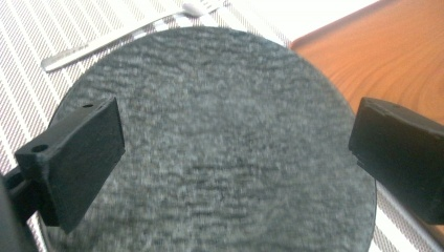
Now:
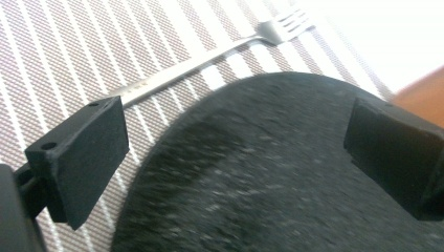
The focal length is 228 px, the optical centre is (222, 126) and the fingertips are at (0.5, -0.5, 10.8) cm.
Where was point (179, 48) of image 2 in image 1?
[114, 19]
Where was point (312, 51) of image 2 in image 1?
[227, 19]
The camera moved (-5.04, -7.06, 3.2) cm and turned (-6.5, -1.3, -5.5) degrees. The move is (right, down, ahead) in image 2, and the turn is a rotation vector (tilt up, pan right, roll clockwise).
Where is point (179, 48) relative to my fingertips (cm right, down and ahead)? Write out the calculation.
Same point in image 1: (114, 19)
Lens distortion: small
With the camera's turn undone = (114, 19) rotated by (6.5, 1.3, 5.5) degrees = (126, -24)
Parallax in y = -24 - 48 = -72 px
Pixels from centre = -24 - 126 = -150 px
Depth = (focal length * move down - pixels from centre * move ahead) / parallax = (228 * (-7.06) - (-150) * 3.2) / (-72) = (-1609.68 - (-480)) / (-72) = -1129.68 / (-72) = 15.7 cm
Right of the camera = (x - centre x) * depth / focal length = (179 - 222) * 15.7 / 228 = -3.0 cm
Down from the camera = (y - centre y) * depth / focal length = (48 - 126) * 15.7 / 228 = -5.4 cm
From the fingertips = (right, down, depth) - fingertips = (-3.0, -5.4, 15.7) - (0.5, -0.5, 10.8) = (-3.5, -4.9, 4.9) cm
Between the fingers? no
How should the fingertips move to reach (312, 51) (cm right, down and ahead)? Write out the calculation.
Same point in image 1: (227, 19)
Lens distortion: small
With the camera's turn undone = (227, 19) rotated by (6.5, 1.3, 5.5) degrees = (245, -13)
Parallax in x = 245 - 312 = -67 px
Pixels from centre = 245 - 222 = 23 px
Depth = (focal length * move right - pixels from centre * move ahead) / parallax = (228 * (-5.04) - 23 * 3.2) / (-67) = (-1149.12 - 73.6) / (-67) = -1222.72 / (-67) = 18.2 cm
Right of the camera = (x - centre x) * depth / focal length = (312 - 222) * 18.2 / 228 = 7.2 cm
Down from the camera = (y - centre y) * depth / focal length = (51 - 126) * 18.2 / 228 = -6.0 cm
From the fingertips = (right, down, depth) - fingertips = (7.2, -6.0, 18.2) - (0.5, -0.5, 10.8) = (6.7, -5.5, 7.4) cm
Between the fingers? no
